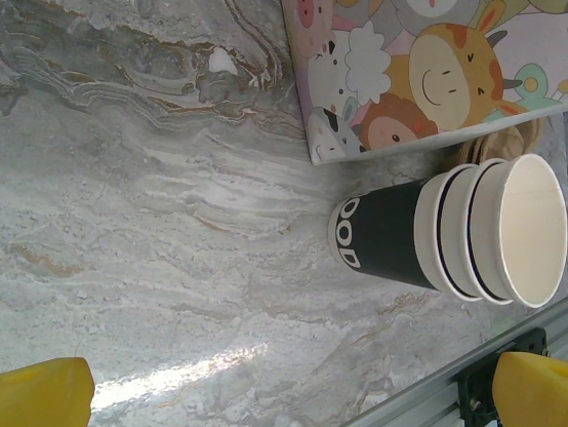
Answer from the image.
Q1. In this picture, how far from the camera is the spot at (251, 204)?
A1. About 28.9 cm from the camera.

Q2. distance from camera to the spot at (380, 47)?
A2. Roughly 22.9 cm.

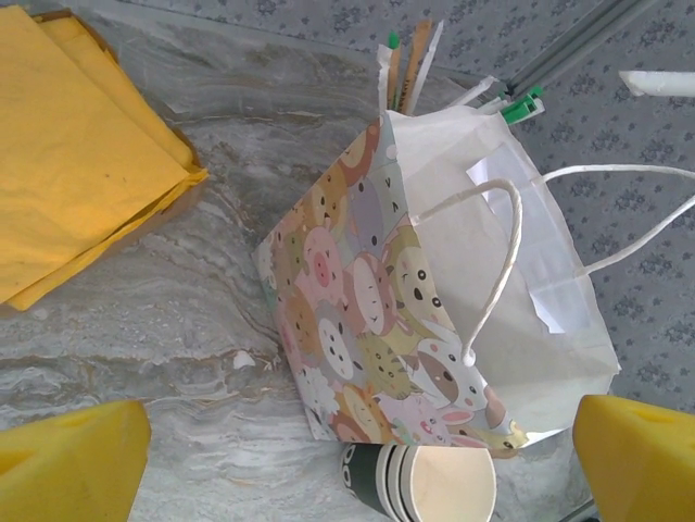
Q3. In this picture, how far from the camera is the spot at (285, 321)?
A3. About 40.8 cm from the camera.

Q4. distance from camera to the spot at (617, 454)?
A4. Roughly 7.9 cm.

